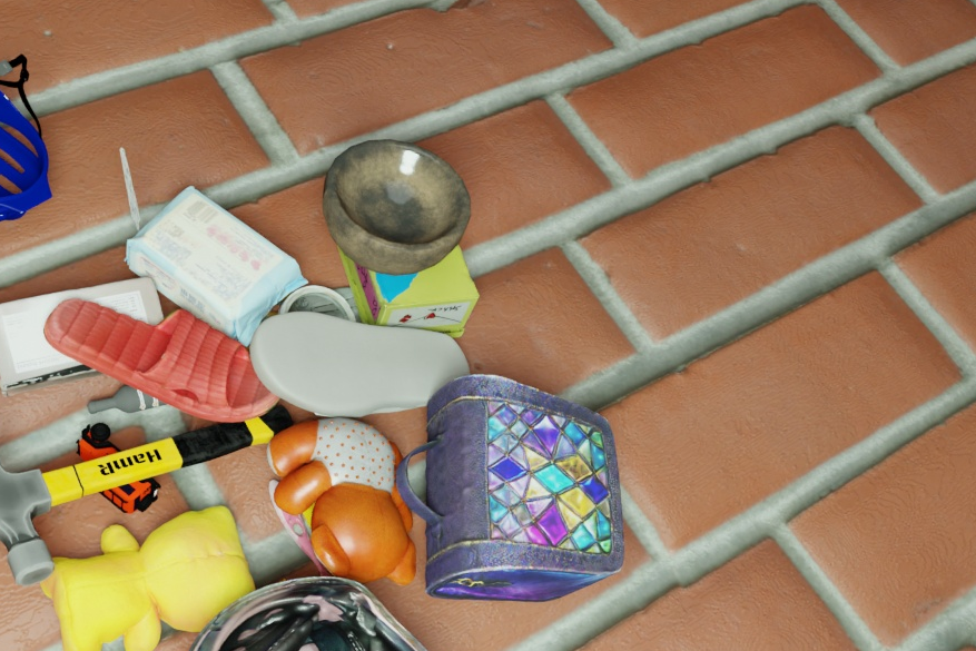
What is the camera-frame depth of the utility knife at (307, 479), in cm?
107.0
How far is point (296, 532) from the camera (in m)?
1.04
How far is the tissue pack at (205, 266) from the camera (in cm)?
112.7
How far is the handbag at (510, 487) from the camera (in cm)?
103.4
